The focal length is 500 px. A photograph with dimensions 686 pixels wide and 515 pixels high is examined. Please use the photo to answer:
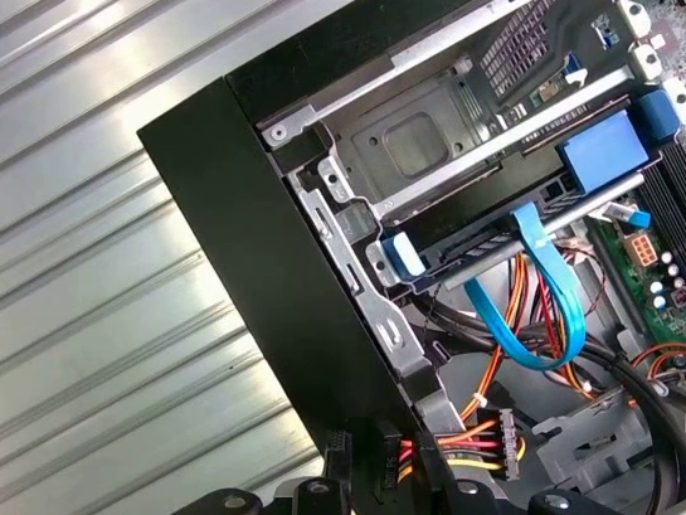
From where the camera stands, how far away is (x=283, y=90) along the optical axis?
16.6 centimetres

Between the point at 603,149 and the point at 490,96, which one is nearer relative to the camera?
the point at 603,149

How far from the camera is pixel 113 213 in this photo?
1.144ft

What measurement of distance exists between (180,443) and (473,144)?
29.1cm

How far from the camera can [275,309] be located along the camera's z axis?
170 mm

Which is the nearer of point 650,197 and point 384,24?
point 384,24

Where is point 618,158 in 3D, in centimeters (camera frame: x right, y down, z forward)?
(10.1, -3.6, 17.9)

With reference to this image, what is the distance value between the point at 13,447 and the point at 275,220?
0.32 metres

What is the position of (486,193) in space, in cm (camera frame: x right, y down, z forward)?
(5.4, -2.4, 18.5)

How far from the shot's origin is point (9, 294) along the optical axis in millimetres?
353

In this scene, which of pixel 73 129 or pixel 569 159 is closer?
pixel 569 159

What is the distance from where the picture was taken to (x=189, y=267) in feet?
1.14

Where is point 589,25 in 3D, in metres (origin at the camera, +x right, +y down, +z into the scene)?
(0.098, -0.092, 0.195)

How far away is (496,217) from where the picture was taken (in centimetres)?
18.5

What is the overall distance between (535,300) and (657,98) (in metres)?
0.16

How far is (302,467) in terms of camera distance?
0.35m

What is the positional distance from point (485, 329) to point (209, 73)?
0.807 feet

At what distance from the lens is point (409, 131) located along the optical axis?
33.3 cm

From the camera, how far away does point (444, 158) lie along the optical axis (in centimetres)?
33.3

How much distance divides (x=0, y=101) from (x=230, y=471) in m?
0.30

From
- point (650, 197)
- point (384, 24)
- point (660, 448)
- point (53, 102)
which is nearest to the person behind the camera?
point (384, 24)

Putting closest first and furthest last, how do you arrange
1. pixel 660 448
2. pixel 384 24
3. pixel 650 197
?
1. pixel 384 24
2. pixel 660 448
3. pixel 650 197

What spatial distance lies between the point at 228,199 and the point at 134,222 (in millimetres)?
210
